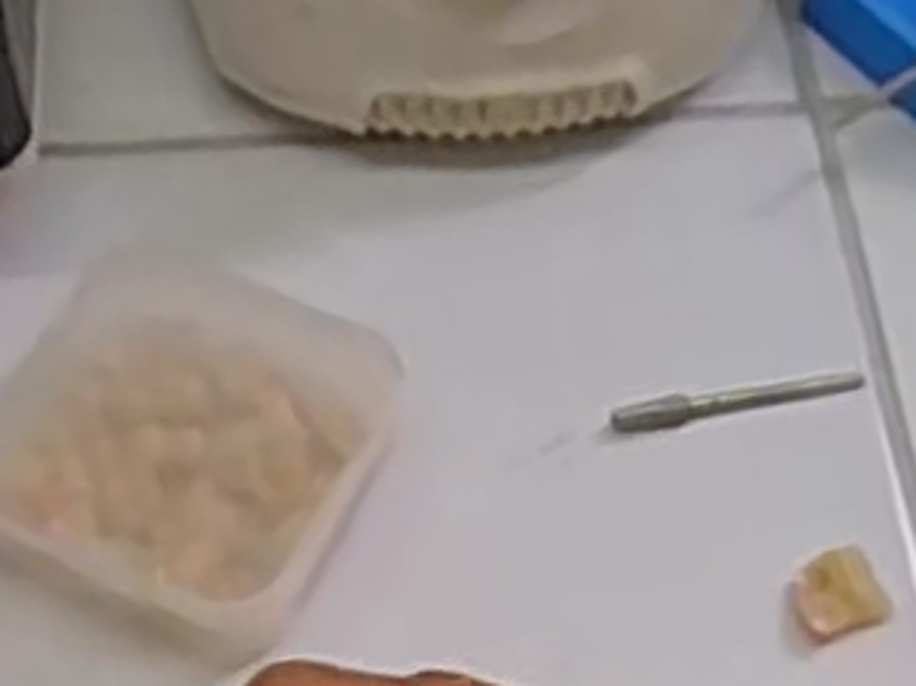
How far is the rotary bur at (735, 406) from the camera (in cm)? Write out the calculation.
Endpoints: (607, 425), (862, 374)
Physical size ≈ 4.3 cm
Size in pixels = √((862 − 607)² + (425 − 374)²) = 260 px
Focal length ≈ 1970 px
Distance from the camera = focal length × physical size ÷ size in pixels = 1970 × 4.3 ÷ 260 = 32.6 cm
